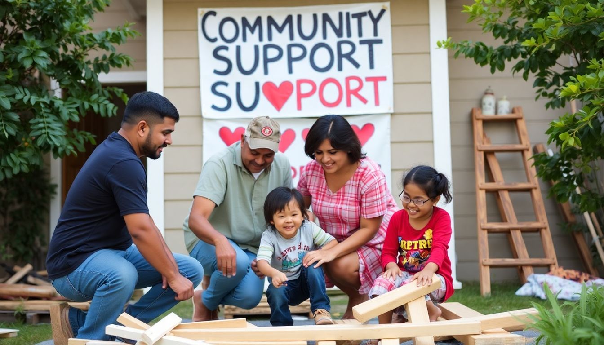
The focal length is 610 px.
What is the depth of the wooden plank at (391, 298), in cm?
259.6
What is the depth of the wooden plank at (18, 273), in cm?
477.0
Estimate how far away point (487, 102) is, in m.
5.504
